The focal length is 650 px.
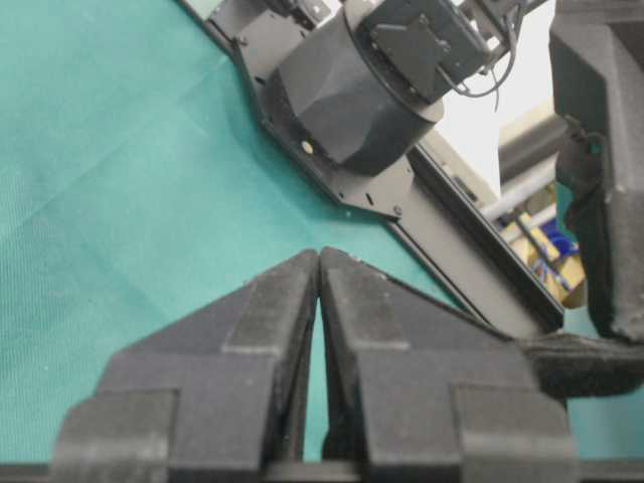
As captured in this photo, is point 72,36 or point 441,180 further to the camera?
point 441,180

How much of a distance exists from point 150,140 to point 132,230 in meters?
0.074

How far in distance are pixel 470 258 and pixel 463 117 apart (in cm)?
45.4

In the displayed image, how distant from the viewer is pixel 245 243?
41.6 cm

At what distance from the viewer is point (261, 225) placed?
437mm

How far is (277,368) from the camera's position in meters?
0.089

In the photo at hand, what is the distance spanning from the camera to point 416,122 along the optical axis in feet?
1.647

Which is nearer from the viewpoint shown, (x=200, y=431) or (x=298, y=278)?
(x=200, y=431)

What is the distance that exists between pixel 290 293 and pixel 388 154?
16.67 inches

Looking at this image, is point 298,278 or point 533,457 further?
point 298,278

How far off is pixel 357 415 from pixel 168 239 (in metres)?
0.298

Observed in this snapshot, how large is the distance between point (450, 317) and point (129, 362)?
0.166 feet

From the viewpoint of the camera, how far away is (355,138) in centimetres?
50.7

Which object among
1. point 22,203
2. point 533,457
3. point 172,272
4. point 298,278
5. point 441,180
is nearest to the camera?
point 533,457

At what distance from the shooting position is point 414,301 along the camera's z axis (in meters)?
0.116

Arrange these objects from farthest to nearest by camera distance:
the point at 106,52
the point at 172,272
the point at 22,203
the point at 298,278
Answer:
the point at 106,52 → the point at 172,272 → the point at 22,203 → the point at 298,278

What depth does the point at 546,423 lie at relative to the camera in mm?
77

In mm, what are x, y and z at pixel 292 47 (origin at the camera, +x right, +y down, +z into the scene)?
(-24, -177, 573)

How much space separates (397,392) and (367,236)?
0.462 meters

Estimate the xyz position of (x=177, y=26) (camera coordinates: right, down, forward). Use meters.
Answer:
(-0.105, -0.165, 0.484)

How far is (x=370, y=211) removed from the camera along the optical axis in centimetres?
53.2

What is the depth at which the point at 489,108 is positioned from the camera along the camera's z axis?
1.216 meters

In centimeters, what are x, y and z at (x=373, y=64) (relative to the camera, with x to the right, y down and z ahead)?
(3.9, -13.5, 47.9)
